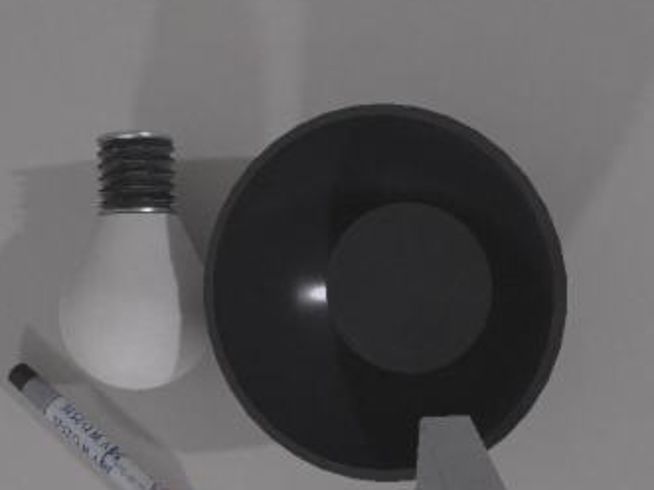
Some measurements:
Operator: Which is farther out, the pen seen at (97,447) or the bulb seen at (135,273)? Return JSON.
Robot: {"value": "pen"}
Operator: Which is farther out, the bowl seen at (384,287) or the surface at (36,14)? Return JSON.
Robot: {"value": "surface at (36,14)"}
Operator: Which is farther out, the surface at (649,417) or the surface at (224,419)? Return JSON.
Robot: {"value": "surface at (224,419)"}
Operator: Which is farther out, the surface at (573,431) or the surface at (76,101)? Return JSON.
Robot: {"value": "surface at (76,101)"}
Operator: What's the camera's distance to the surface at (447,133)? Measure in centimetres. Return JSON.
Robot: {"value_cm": 20.5}
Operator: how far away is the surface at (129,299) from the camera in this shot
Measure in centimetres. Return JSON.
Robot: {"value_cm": 22.6}
